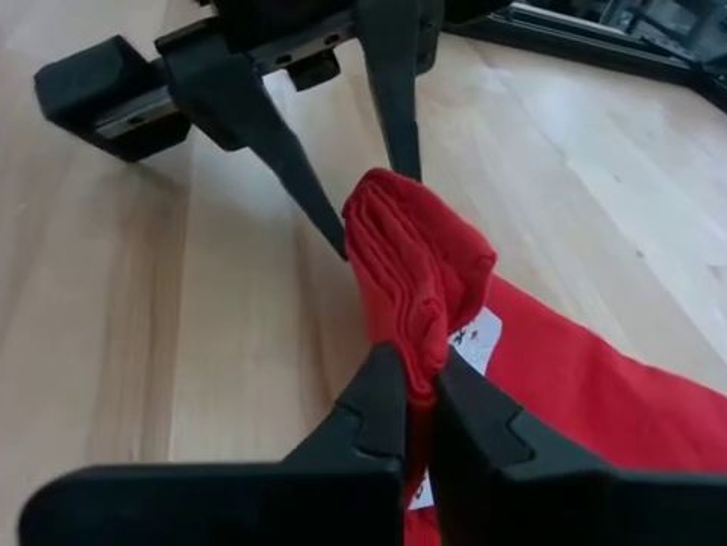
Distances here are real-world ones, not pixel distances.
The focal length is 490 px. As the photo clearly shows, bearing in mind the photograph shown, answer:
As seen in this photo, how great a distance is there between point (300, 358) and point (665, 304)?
0.19 meters

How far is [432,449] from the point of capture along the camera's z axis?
0.09m

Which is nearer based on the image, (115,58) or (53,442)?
(53,442)

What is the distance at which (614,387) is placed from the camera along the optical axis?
179 mm

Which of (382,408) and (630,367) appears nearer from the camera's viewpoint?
(382,408)

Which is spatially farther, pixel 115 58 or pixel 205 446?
pixel 115 58

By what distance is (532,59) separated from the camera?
0.47m

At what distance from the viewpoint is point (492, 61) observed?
438 mm

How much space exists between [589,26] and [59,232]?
57.4 cm

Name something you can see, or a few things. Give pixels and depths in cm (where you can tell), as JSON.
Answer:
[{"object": "band", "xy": [406, 328]}, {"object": "small white tag", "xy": [480, 342], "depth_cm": 18.1}]

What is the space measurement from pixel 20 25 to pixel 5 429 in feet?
0.81

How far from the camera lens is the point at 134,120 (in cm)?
18.5

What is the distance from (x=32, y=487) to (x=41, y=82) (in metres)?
0.13

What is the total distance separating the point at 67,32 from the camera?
277mm

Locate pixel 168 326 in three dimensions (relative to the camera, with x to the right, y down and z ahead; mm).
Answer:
(-63, 17, 159)

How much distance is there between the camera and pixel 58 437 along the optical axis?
0.416ft

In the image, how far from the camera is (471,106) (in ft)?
1.15

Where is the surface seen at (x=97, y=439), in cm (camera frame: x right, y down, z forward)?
(-7.0, 4.4, 12.9)
